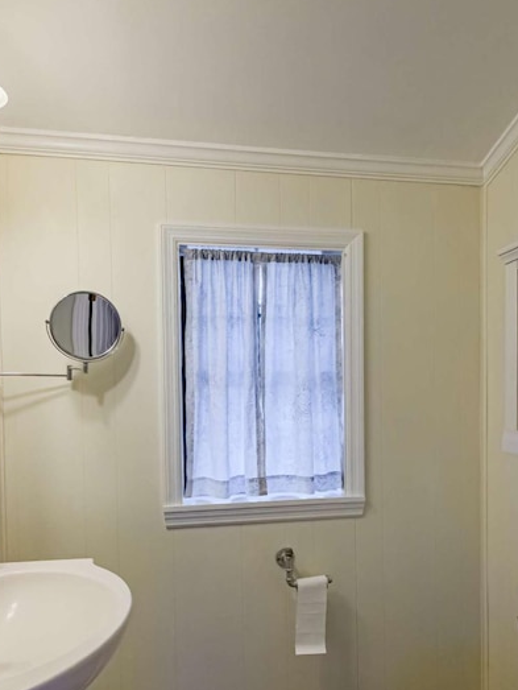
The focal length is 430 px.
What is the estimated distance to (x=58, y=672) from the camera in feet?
1.90

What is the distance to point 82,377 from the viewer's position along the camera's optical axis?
1.43m

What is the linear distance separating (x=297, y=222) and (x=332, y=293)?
11.0 inches

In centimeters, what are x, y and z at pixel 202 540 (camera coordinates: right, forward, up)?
(-20, 140, -70)

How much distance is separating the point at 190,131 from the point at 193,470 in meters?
1.14

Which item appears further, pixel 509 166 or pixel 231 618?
pixel 509 166

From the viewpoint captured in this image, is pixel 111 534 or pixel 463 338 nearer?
pixel 111 534

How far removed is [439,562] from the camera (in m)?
1.52

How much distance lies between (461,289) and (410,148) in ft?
1.75

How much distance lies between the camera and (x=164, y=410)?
1.44 metres

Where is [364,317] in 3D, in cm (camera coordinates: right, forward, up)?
(39, 160, 8)

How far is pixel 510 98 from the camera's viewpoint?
1.51 meters

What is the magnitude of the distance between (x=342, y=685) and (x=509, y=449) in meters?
1.05

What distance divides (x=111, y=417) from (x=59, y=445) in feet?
0.63

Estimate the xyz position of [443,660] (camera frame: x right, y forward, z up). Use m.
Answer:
(0.71, 1.46, -1.22)

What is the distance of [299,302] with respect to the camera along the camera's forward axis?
1.60m

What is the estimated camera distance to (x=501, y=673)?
1394mm

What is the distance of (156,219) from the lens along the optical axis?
1.54 meters

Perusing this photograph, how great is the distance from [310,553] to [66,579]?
0.84m

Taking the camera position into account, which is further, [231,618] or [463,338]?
[463,338]

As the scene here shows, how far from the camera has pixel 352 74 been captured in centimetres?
142
